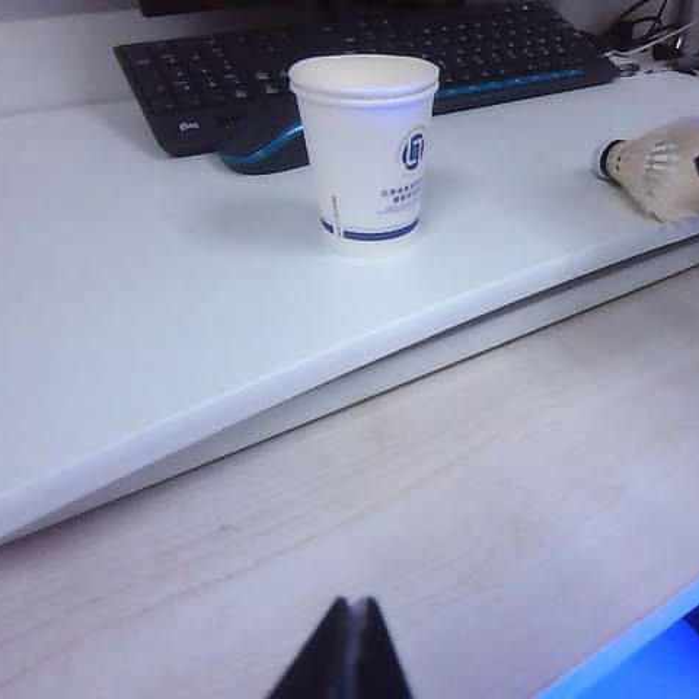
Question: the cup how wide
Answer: 6.0 cm

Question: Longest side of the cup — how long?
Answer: 9.5 cm

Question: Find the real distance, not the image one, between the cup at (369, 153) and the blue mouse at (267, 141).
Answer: 15.0 cm

